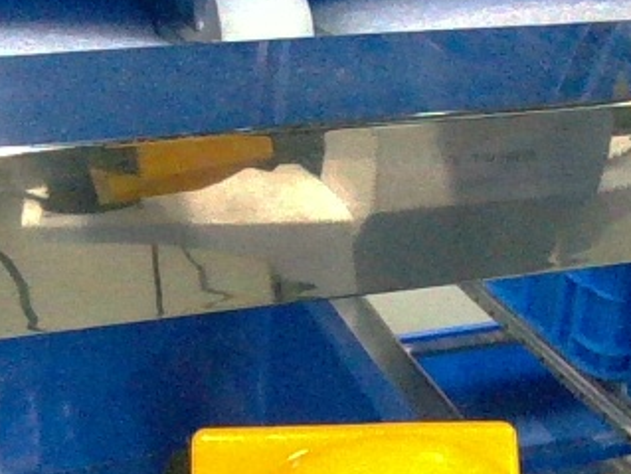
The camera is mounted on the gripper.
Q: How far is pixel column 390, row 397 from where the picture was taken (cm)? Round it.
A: 43 cm
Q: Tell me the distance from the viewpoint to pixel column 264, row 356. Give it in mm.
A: 622 mm
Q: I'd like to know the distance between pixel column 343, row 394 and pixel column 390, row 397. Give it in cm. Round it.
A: 4 cm
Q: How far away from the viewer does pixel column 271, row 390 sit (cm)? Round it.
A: 62 cm
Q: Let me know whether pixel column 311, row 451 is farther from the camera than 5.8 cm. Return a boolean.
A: True
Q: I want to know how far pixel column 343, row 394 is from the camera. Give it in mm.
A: 469 mm
